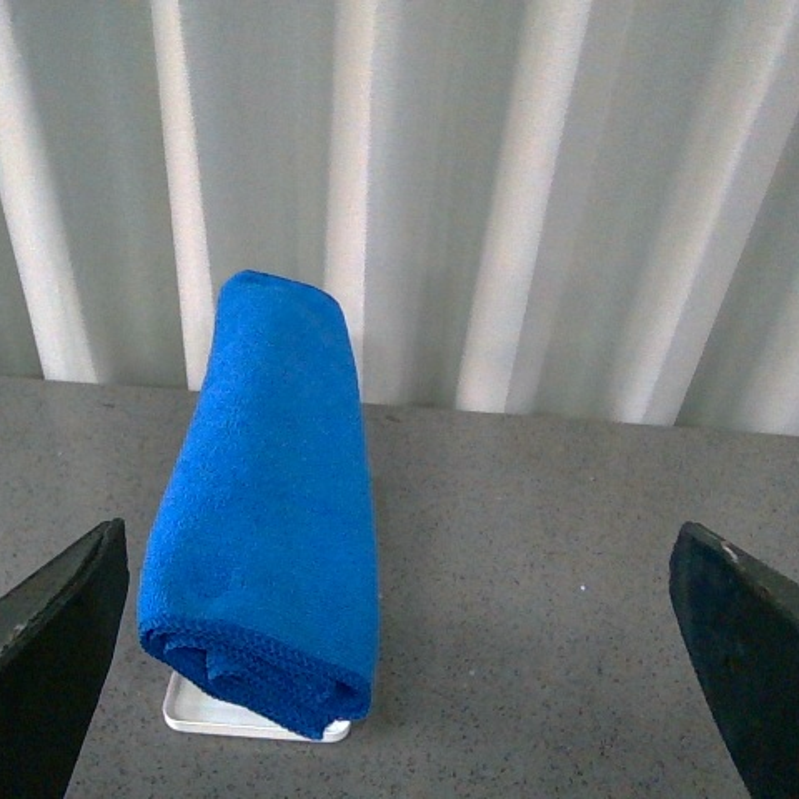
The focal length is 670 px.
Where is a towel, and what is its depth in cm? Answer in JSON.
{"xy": [270, 501], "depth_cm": 31.4}
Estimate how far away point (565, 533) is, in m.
0.520
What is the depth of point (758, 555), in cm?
50.8
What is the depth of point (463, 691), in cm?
39.3
